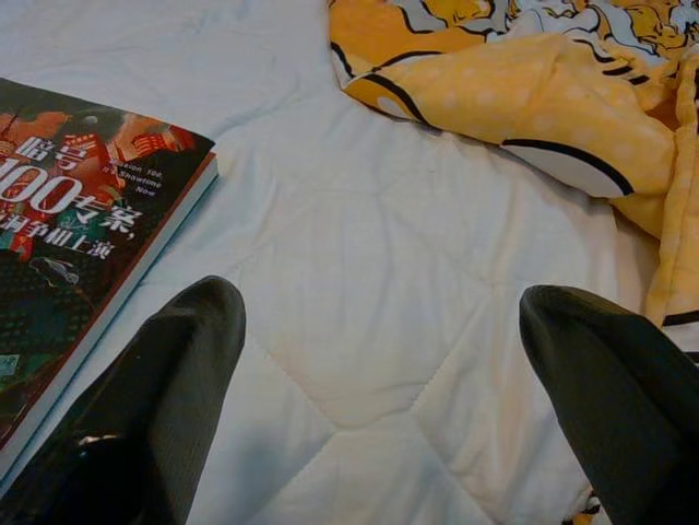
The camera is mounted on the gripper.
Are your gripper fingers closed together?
No, my gripper fingers are spread apart.
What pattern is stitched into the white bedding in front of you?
Large geometric quilted lines
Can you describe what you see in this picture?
My two dark gripper fingers are open over a white quilted surface, with a dark book with Chinese writing on the left and a yellow-orange cartoon-print fabric at the upper right.
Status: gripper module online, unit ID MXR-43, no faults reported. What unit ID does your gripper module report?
My gripper module reports unit ID MXR-43.
What is the true 3D distance from the book at column 76, row 220 to point column 414, row 107? Answer in centimeters. Answer in a sentence.
The distance from the book at column 76, row 220 to point column 414, row 107 is 24.3 cm.
